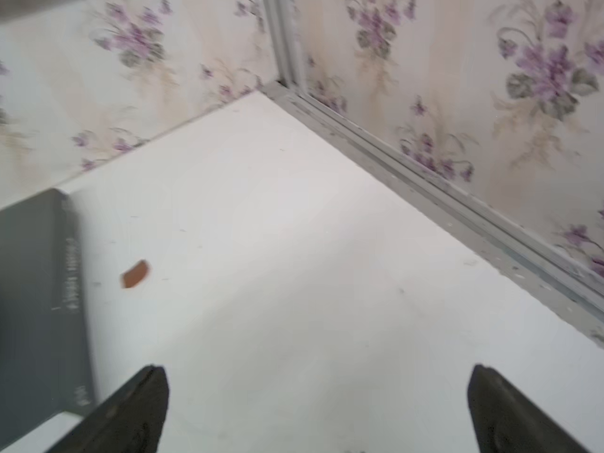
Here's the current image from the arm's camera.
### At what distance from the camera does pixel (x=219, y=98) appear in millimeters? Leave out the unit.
552

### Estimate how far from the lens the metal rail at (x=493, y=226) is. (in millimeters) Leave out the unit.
330

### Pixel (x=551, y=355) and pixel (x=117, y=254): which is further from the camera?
pixel (x=117, y=254)

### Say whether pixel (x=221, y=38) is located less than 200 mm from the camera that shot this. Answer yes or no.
no

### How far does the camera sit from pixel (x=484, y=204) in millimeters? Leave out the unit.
350

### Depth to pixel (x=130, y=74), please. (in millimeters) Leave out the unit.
466

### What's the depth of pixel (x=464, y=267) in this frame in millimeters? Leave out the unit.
267

